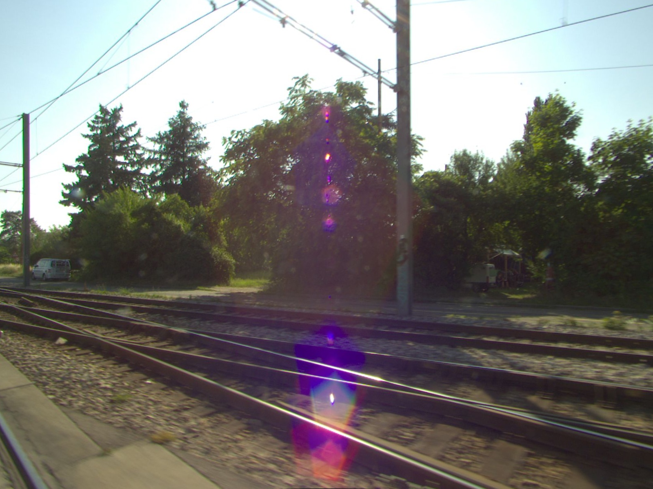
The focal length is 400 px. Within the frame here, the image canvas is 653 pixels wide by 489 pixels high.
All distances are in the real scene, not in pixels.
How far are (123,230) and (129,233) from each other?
0.48m

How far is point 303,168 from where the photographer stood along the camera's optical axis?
1805 centimetres

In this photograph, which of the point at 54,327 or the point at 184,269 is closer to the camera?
the point at 54,327

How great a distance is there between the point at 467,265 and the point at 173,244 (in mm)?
18833

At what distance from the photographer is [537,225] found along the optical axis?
17.5 meters

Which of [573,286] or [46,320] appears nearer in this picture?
[46,320]

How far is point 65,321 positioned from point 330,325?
24.2 ft

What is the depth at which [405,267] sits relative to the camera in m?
10.8

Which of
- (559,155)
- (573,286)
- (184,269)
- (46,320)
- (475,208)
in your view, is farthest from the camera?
(184,269)

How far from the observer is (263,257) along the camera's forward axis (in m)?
20.4

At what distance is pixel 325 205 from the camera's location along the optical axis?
59.3 ft

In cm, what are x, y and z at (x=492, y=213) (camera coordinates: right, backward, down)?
(760, -1845, -137)

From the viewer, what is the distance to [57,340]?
8371 mm

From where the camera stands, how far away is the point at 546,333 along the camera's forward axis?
807 cm

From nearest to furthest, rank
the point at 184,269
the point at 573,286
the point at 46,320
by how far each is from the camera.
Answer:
the point at 46,320 < the point at 573,286 < the point at 184,269

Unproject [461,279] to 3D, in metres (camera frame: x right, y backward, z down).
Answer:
(6.85, -20.37, 1.73)

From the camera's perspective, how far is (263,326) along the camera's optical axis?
9.94 m

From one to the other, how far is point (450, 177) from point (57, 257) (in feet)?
125

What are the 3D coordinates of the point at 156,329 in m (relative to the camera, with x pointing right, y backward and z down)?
(-3.84, -9.04, 1.85)

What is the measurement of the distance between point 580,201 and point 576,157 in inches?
68.6

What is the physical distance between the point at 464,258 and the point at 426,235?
221 centimetres

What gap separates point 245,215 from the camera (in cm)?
2023

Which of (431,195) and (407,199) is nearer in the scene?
(407,199)
